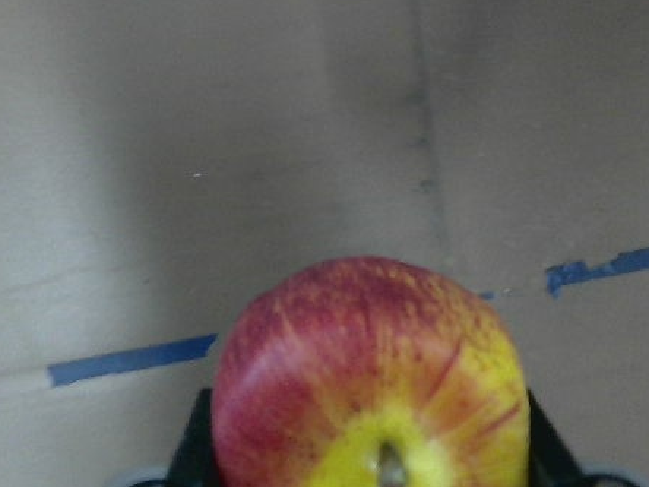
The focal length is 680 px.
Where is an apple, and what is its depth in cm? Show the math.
Position in the image: (369, 394)
Edge pixels: (214, 387), (525, 387)
Size in pixels = 525 − 214 = 311 px
Real size ≈ 6.2 cm
Distance = focal length × real size ÷ size in pixels = 680 × 6.2 ÷ 311 = 13.6 cm
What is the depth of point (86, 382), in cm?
29.8
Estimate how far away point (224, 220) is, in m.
0.289
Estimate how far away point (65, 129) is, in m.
0.278
